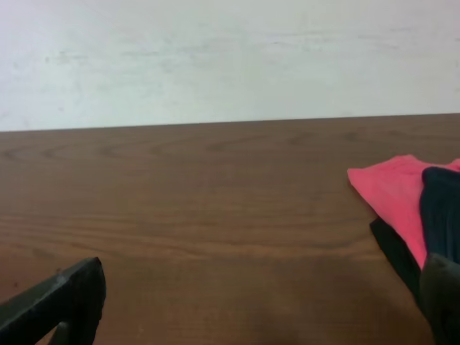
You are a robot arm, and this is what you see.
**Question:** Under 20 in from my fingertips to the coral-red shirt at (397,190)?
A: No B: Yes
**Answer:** B

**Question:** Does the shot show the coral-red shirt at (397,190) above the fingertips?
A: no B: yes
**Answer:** B

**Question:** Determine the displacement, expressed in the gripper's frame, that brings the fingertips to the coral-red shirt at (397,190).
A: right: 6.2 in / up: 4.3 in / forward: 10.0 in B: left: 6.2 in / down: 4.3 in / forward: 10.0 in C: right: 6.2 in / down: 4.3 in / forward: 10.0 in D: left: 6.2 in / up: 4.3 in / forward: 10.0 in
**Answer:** C

